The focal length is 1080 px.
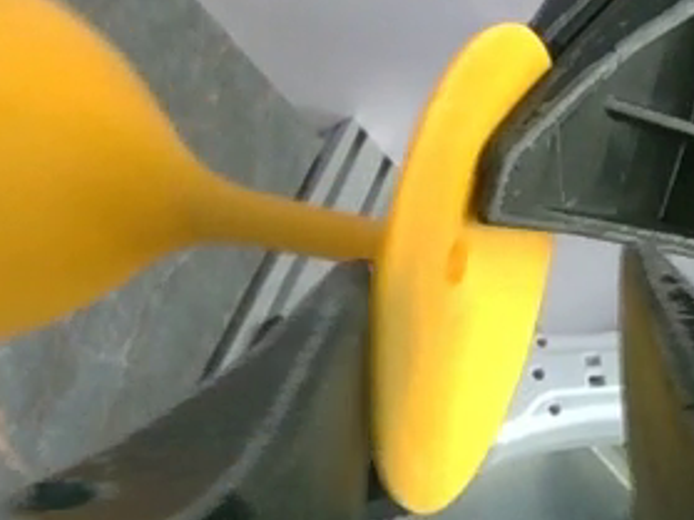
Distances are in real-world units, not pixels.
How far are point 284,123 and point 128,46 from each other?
0.429 feet

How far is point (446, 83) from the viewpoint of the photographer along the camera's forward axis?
5.55 inches

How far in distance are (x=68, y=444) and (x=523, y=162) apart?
41.4 centimetres

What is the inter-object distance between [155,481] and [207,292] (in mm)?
565

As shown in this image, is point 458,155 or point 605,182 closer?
point 458,155

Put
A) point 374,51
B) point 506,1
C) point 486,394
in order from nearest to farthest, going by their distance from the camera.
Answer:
point 486,394
point 506,1
point 374,51

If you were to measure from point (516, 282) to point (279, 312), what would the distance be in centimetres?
49.8

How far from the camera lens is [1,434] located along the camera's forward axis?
513 mm

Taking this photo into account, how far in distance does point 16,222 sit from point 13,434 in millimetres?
357

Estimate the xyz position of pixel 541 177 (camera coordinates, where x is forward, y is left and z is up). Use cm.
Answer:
(17.1, -3.1, 1.3)

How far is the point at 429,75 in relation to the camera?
771 millimetres

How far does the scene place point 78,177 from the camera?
18.2 centimetres

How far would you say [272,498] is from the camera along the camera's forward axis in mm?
78

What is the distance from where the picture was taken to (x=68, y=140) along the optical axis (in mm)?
182

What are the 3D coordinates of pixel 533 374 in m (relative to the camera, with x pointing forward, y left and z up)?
(0.524, -0.092, -0.055)

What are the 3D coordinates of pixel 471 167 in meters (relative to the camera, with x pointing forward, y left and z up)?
(0.155, -0.018, 0.013)

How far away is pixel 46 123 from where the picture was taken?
0.594ft

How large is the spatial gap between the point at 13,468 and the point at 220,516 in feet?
1.54

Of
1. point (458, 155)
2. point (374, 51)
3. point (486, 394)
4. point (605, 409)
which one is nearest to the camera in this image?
point (458, 155)

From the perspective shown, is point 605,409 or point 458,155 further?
point 605,409

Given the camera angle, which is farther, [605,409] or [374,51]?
[374,51]

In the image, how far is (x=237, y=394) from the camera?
0.319 ft

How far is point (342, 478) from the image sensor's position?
0.11m
